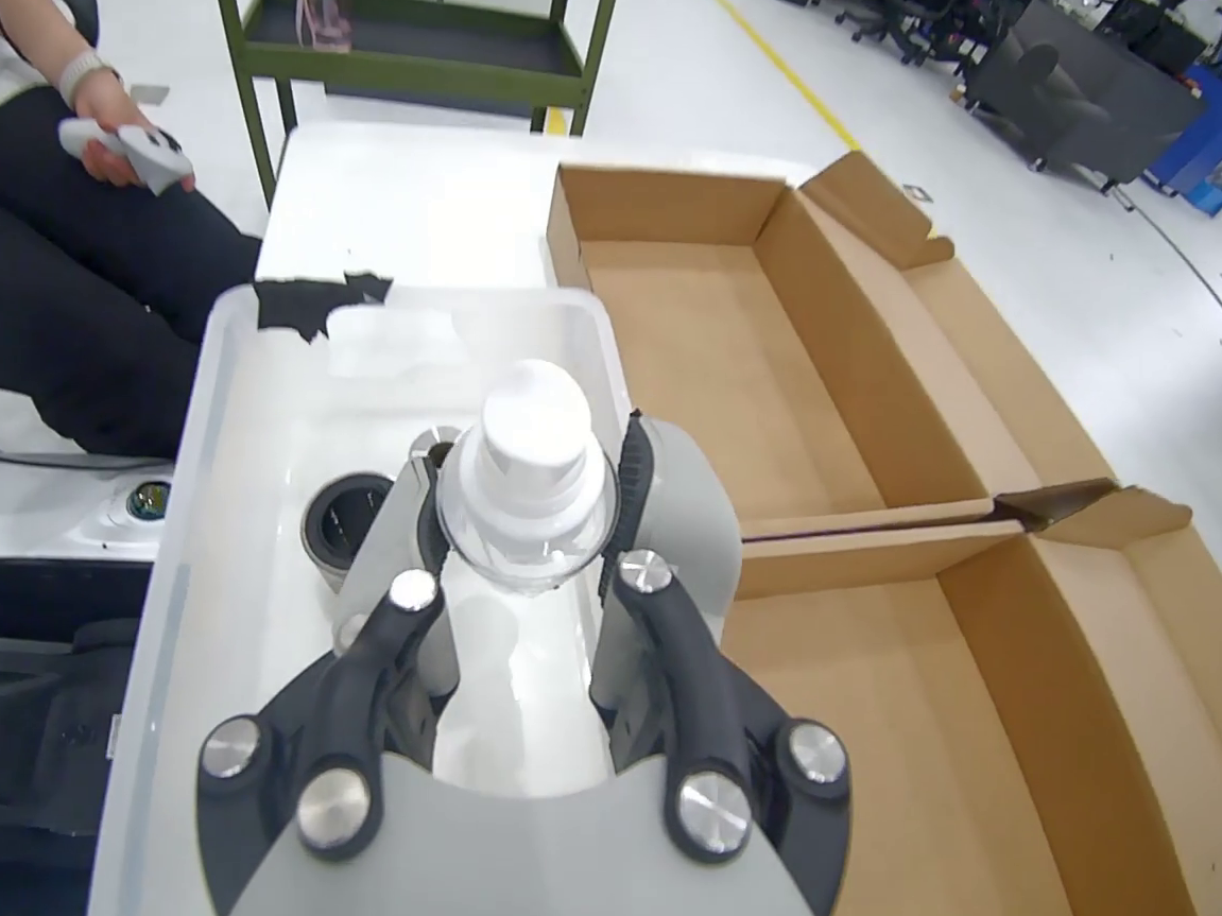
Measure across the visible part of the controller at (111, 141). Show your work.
Actual size ≈ 12.9 cm
Opposite edges: (66, 120), (187, 176)
Apparent size = √((187 - 66)² + (176 - 120)²) = 133 px
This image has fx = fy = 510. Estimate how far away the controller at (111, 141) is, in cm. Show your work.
Distance from the camera = focal length · actual size / apparent size = 510 · 12.9 / 133 = 49.5 cm
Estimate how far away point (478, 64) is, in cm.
101.0
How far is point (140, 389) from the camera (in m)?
0.49
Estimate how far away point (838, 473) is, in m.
0.36
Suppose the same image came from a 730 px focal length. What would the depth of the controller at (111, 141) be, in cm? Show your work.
Distance from the camera = focal length · actual size / apparent size = 730 · 12.9 / 133 = 70.8 cm
